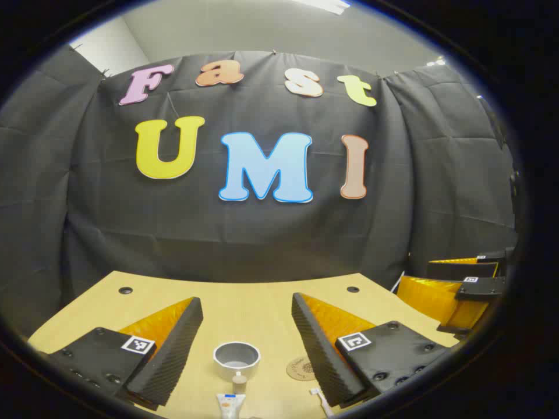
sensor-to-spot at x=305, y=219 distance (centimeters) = 67.4
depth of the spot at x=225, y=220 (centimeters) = 61.6
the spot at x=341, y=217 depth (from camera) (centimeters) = 70.2
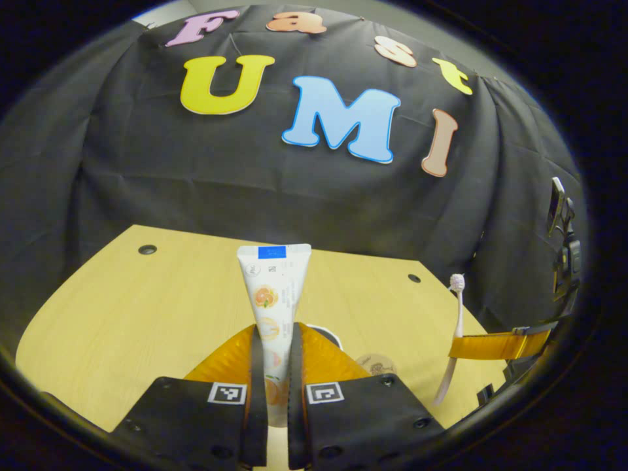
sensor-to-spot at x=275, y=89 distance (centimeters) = 53.6
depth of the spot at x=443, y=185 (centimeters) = 74.0
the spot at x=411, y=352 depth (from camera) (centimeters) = 37.4
